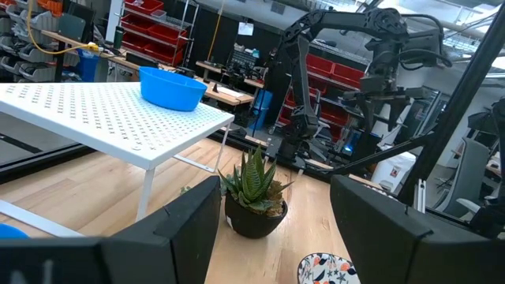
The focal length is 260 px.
**Does shifting the gripper rightward move it toward the floral mini bowl at (x=325, y=268)?**
yes

**Compare the blue bowl at (x=170, y=90) and the potted plant: which one is farther from the gripper's fingertips?**
blue bowl

**Up or down in the image: which way must the floral mini bowl at (x=325, y=268) move to reach the blue bowl at (x=170, y=90)?**
up

